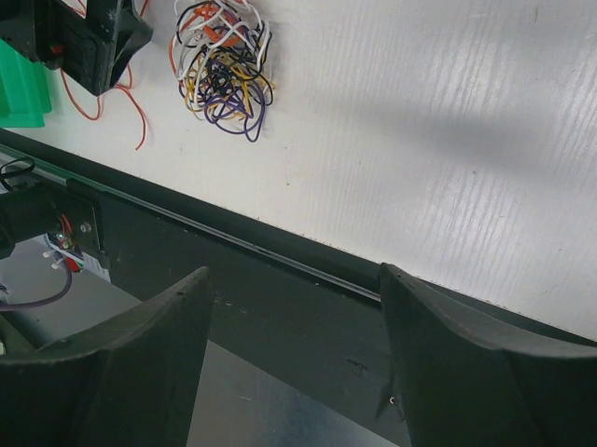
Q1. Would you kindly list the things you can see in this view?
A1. I can see coloured wires, a pale surface, a dark rail, a green object, a black device and two dark gripper fingers.

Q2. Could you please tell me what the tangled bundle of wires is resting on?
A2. The tangled bundle of wires is on the pale, flat surface.

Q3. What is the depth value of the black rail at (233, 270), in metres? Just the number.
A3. 0.351

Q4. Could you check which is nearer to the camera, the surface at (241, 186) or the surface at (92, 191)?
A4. surface at (241, 186)

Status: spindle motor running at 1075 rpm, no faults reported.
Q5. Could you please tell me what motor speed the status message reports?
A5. 1075 rpm

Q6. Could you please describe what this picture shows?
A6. A camera on a gripper looks down at a pale work surface with a tangle of coloured wires near its top edge, bordered by a dark rail, with two dark gripper fingers at the bottom.

